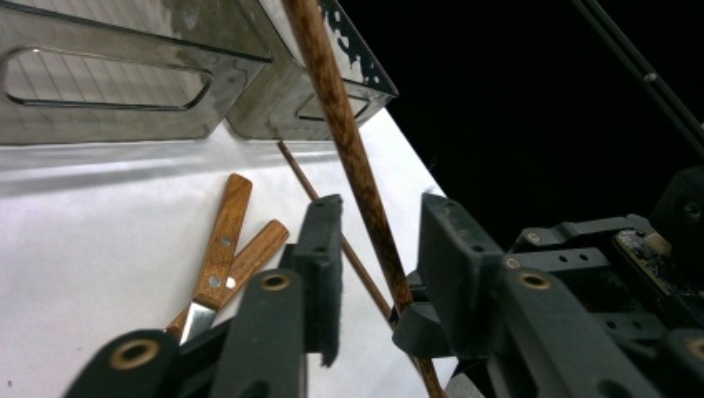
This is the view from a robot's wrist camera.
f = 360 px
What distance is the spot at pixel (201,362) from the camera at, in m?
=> 0.063 m.
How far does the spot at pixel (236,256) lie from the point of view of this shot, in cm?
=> 20.3 cm.
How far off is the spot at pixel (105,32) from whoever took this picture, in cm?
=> 13.2 cm.
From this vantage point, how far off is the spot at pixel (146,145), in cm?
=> 21.0 cm.
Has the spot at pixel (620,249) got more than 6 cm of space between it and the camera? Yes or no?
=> Yes.
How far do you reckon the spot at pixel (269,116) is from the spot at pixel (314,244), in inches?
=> 8.0 in.
